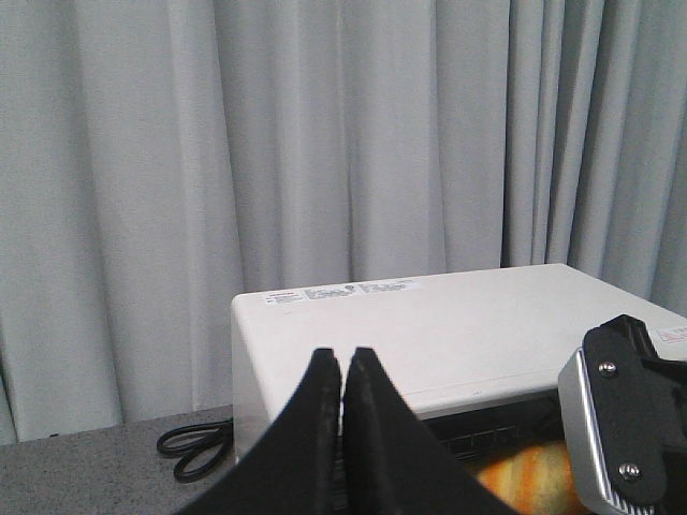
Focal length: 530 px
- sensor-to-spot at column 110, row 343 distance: 0.607 m
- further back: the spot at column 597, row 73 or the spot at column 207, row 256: the spot at column 597, row 73
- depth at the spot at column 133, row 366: 0.633 m
